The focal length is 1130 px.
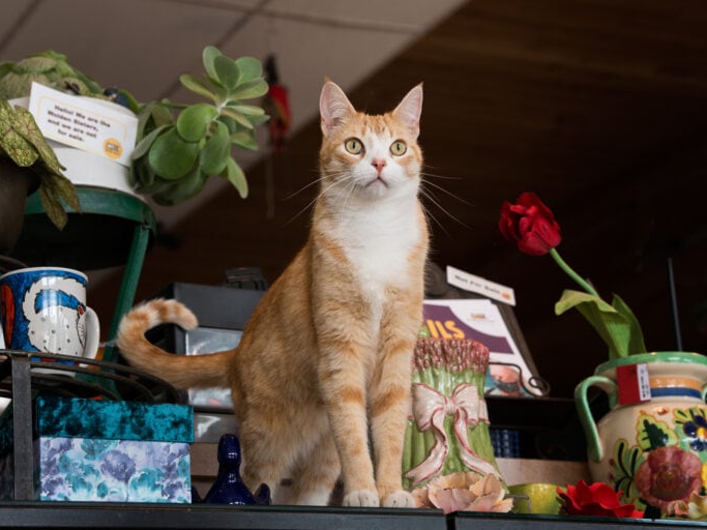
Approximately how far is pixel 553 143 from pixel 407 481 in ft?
11.4

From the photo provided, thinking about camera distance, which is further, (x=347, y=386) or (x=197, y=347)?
(x=197, y=347)

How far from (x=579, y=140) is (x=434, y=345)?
3.40m

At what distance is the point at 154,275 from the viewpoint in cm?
548

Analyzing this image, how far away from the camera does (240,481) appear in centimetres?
102

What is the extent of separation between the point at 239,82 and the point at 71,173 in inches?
9.2

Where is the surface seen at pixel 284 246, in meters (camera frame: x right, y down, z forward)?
(-0.33, -0.09, 5.29)

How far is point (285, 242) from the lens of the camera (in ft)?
17.1

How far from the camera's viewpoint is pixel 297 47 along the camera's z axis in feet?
11.1

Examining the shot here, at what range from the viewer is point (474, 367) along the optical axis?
1.26 meters

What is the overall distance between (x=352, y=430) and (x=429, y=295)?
1.77ft

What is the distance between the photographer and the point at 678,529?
1.03 m

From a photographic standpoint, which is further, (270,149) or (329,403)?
(270,149)

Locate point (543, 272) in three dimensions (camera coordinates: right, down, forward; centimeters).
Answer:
(93, 4, 552)

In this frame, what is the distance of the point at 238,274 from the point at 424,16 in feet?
6.01

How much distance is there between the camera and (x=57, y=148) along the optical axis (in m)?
1.36

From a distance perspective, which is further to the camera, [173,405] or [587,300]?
[587,300]

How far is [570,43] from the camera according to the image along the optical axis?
378 cm

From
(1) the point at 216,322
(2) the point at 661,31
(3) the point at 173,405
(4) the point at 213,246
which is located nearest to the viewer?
(3) the point at 173,405

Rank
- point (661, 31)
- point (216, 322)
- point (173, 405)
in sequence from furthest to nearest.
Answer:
point (661, 31) → point (216, 322) → point (173, 405)

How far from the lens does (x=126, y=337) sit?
1304 mm

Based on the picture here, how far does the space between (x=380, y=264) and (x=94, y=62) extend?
2324 millimetres

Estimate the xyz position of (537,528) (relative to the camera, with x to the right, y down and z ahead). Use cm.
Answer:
(16, 23, 98)
